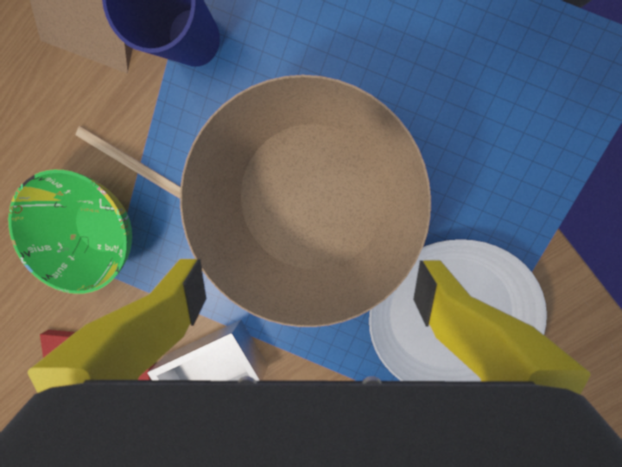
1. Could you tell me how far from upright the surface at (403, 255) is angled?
About 8 degrees.
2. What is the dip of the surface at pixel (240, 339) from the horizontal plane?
About 89 degrees.
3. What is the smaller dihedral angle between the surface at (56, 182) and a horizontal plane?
About 61 degrees.
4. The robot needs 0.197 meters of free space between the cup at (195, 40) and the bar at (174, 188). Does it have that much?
Nope.
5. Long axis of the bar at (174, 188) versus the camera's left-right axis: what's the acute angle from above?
About 31 degrees.
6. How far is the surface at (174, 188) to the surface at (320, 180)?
About 0.161 meters.
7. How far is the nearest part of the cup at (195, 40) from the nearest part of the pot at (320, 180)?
About 0.061 meters.
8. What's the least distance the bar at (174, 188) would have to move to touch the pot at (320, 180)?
About 0.050 meters.
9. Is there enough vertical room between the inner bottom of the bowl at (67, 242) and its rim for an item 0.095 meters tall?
Nope.
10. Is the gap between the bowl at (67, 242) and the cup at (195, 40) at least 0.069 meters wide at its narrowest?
Yep.
